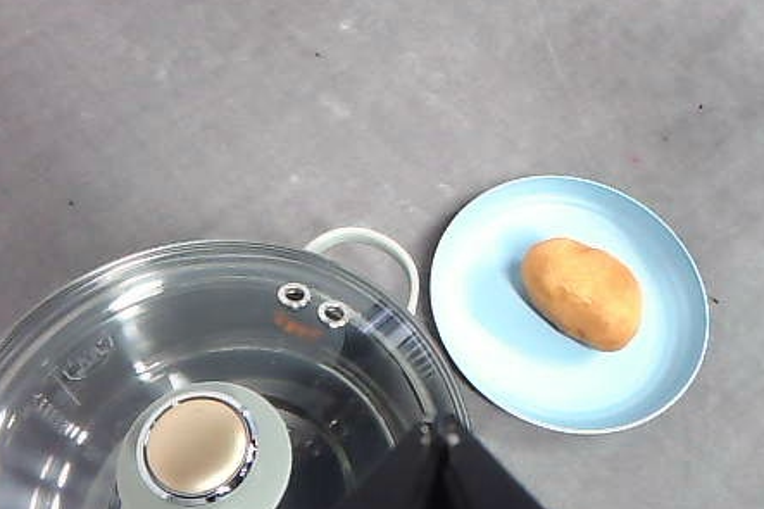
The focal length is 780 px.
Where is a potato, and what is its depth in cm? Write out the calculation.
Pixel: (582, 289)
Endpoints: (523, 264), (640, 318)
Span in pixels = √((640 - 523)² + (318 - 264)²) = 129 px
Physical span ≈ 8.6 cm
Depth = focal length · physical span / span in pixels = 780 · 8.6 / 129 = 52.0 cm
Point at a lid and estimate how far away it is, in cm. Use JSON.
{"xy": [178, 411], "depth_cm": 31.5}
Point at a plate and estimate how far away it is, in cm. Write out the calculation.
Pixel: (561, 385)
Endpoints: (432, 304), (706, 304)
Span in pixels = 706 - 432 = 274 px
Physical span ≈ 19.7 cm
Depth = focal length · physical span / span in pixels = 780 · 19.7 / 274 = 56.1 cm
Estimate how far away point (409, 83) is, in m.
0.642
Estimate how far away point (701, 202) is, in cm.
62.4
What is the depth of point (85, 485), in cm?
39.9
